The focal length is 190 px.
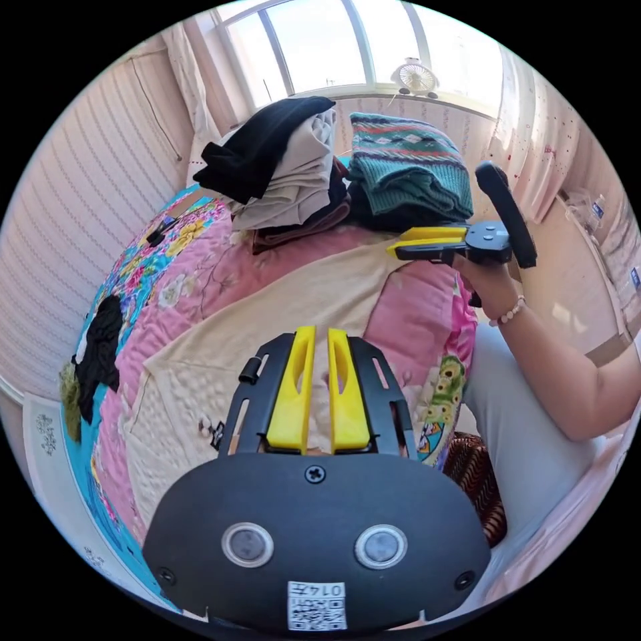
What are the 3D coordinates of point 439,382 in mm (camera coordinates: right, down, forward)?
(228, 106, 317)

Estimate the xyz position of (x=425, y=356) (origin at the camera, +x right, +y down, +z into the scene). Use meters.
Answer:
(0.199, 0.054, 0.327)

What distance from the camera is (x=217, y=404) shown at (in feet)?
1.146

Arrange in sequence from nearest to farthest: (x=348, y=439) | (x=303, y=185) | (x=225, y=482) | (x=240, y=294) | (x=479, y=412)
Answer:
1. (x=225, y=482)
2. (x=348, y=439)
3. (x=479, y=412)
4. (x=303, y=185)
5. (x=240, y=294)

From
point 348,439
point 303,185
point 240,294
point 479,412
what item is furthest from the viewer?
point 240,294

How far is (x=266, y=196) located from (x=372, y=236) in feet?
0.959

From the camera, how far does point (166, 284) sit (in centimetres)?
56.5

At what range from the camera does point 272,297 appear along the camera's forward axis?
437 millimetres

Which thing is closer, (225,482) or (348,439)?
(225,482)

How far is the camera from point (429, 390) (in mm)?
310

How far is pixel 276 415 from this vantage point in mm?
69

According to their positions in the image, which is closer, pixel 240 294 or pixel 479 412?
pixel 479 412

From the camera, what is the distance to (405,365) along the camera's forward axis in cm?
32.1

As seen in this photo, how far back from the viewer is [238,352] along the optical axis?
396 mm

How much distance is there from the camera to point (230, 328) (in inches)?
16.90

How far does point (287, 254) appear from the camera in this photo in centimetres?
49.9

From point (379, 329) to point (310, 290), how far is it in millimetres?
178

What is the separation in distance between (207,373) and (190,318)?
19.1cm

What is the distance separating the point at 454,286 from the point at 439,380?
0.775ft

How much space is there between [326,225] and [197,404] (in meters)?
0.574

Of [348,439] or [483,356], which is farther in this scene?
[483,356]

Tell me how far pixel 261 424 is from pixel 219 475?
25 mm

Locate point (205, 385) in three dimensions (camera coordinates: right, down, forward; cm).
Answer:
(-27.5, 13.6, 38.1)
